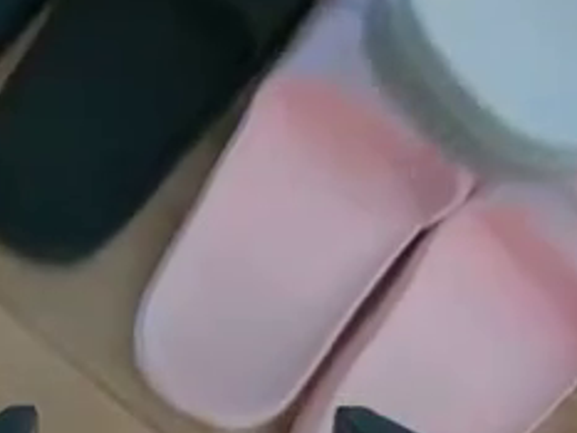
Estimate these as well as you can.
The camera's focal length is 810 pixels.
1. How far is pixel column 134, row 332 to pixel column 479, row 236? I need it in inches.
about 6.0 inches
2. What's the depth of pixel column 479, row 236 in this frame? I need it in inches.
about 14.3 inches
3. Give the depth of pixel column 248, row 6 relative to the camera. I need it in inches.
about 13.5 inches
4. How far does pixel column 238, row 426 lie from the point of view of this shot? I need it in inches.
about 12.8 inches
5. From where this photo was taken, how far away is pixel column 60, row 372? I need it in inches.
about 13.2 inches
